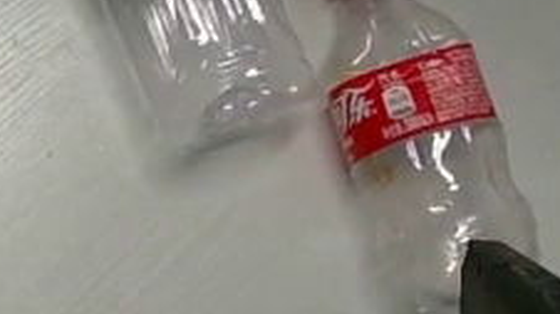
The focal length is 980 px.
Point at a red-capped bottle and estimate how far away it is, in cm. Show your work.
Location: (422, 139)
Endpoints: (339, 139), (487, 89)
Span in the image = √((487 - 339)² + (139 - 89)²) = 156 px
Real span ≈ 6.0 cm
Depth = focal length × real span / span in the image = 980 × 6.0 / 156 = 37.7 cm
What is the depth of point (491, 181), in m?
0.371
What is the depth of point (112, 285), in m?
0.380
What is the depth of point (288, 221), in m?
0.402
